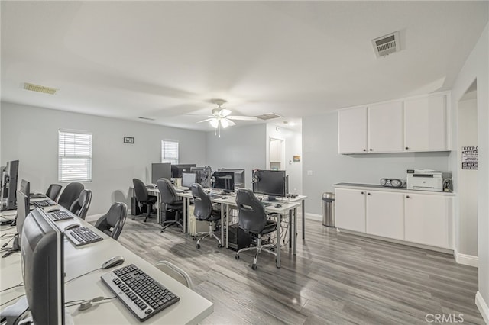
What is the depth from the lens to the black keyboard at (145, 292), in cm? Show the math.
Edges: (100, 277), (179, 298)
Physical span across the line of sight ~ 39.4 cm
Span in the image = sqrt((179 - 100)**2 + (298 - 277)**2) = 82 px
Focal length ~ 210 px
Depth = focal length * physical span / span in the image = 210 * 39.4 / 82 = 100.9 cm
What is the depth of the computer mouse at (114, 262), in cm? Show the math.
Edges: (101, 266), (124, 259)
Physical span across the line of sight ~ 15.1 cm
Span in the image = sqrt((124 - 101)**2 + (266 - 259)**2) = 24 px
Depth = focal length * physical span / span in the image = 210 * 15.1 / 24 = 132.1 cm
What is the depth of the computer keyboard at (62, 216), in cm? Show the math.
Edges: (50, 217), (71, 214)
Physical span across the line of sight ~ 23.2 cm
Span in the image = sqrt((71 - 50)**2 + (217 - 214)**2) = 21 px
Depth = focal length * physical span / span in the image = 210 * 23.2 / 21 = 232.0 cm
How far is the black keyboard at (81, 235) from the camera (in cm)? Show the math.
Edges: (65, 231), (102, 239)
Physical span across the line of sight ~ 31.8 cm
Span in the image = sqrt((102 - 65)**2 + (239 - 231)**2) = 38 px
Depth = focal length * physical span / span in the image = 210 * 31.8 / 38 = 175.7 cm
